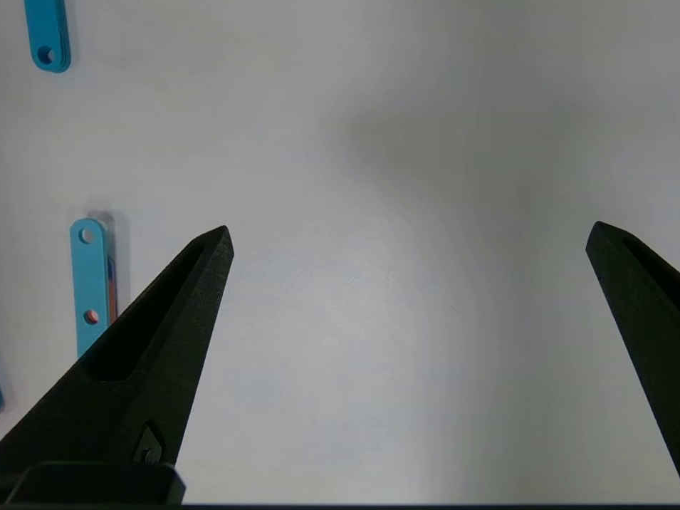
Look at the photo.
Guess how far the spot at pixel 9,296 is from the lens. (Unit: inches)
The distance between the lens and the spot at pixel 9,296 is 12.2in.
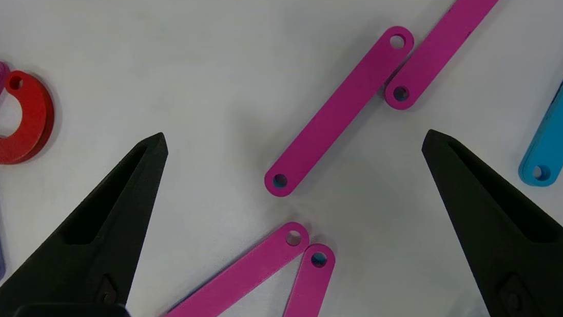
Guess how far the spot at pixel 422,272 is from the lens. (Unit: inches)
The distance between the lens and the spot at pixel 422,272 is 8.4in.
